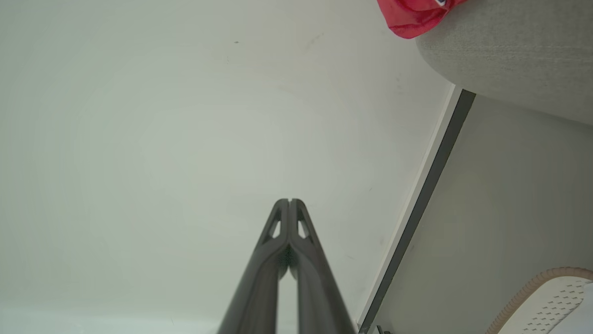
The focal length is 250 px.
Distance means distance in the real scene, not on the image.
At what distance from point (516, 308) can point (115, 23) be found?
0.870 metres

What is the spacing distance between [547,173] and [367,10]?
1.532ft

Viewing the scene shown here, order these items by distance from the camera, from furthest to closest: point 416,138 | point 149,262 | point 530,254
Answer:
point 149,262 → point 416,138 → point 530,254

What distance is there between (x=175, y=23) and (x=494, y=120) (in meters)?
0.725

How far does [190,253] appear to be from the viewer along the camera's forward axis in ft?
2.534

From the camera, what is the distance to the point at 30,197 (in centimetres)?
63.7

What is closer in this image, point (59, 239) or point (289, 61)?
point (289, 61)

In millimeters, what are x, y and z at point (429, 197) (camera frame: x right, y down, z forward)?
(404, 91, 735)

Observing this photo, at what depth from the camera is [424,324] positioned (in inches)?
27.19

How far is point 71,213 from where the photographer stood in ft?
2.203

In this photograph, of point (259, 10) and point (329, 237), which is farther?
point (329, 237)

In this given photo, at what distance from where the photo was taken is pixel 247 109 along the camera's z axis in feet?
1.955

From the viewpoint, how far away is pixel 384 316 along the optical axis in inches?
35.55

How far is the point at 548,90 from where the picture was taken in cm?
19.4

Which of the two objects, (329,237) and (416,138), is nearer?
(416,138)

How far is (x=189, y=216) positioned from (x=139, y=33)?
468mm

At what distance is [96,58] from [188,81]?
0.196 meters

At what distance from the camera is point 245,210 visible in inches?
28.18

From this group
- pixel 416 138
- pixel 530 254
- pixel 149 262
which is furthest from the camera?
pixel 149 262

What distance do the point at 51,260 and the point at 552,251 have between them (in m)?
1.310

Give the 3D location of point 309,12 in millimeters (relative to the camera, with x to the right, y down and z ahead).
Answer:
(26, -314, 523)

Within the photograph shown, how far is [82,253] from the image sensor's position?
733mm

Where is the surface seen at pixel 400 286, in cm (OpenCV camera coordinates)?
(37.3, 42.7, 83.5)
